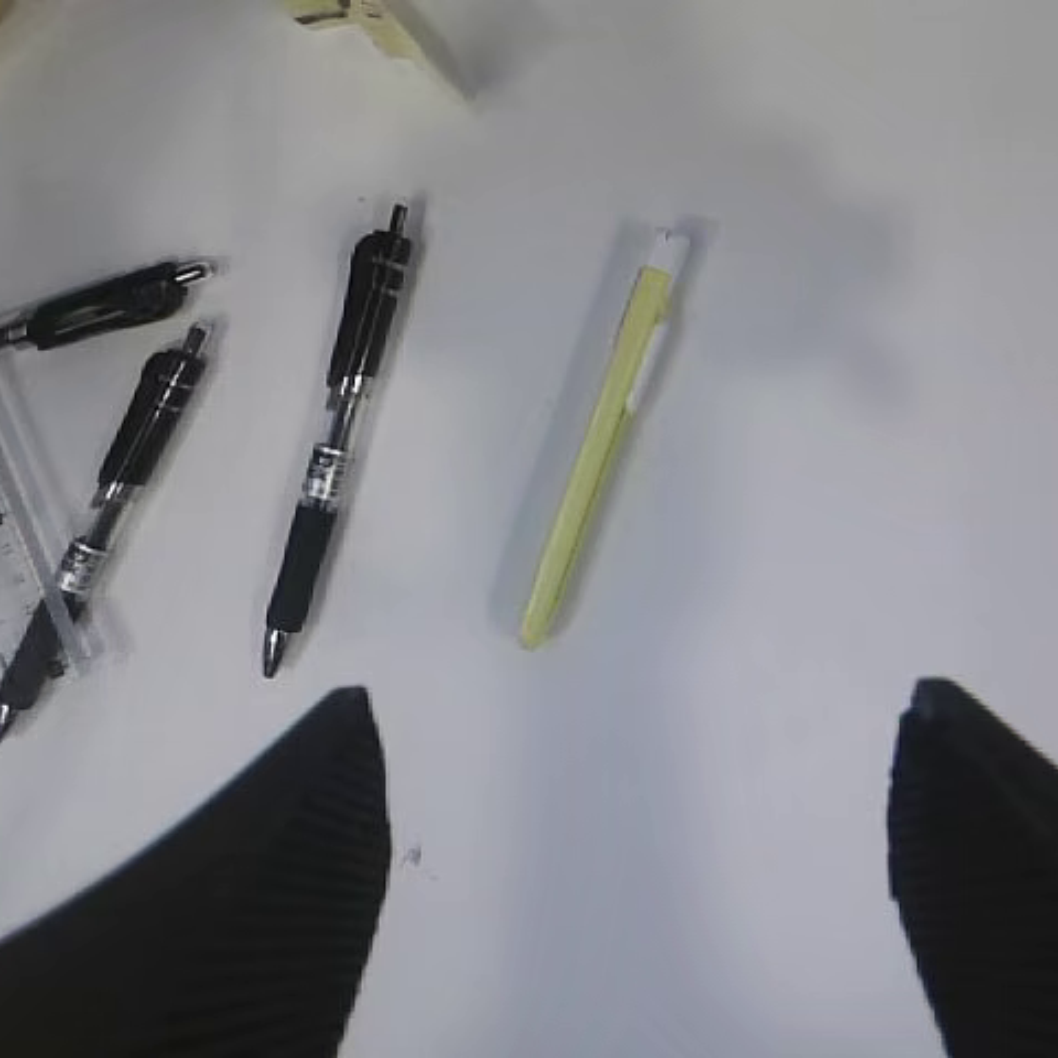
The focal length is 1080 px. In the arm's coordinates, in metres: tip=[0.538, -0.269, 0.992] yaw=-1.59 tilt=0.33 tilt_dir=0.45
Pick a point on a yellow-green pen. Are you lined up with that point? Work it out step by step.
Yellow-green pen: pixel (600, 470)
Going straight down, the gripper lands at: (721, 483)
Gap right in the picture ≈ -0.034 m
Gap up in the picture ≈ 0.005 m
Picture right, in the arm's axes = (cos(yaw), sin(yaw)) = (cos(-1.59), sin(-1.59)) = (-0.019, -1.000)
Picture up, in the arm's axes = (-sin(yaw), cos(yaw)) = (1.000, -0.019)
Move = gap right × picture right + gap up × picture up = -0.034 × (-0.019, -1.000) + 0.005 × (1.000, -0.019) = (0.006, 0.034) m
Goal = tip + move = (0.538, -0.269) + (0.006, 0.034) = (0.544, -0.235) m
Length of the move = √(0.006² + 0.034²) = 0.035 m
Lined up (within 0.02 m)? 0.035 ≥ 0.02, so no
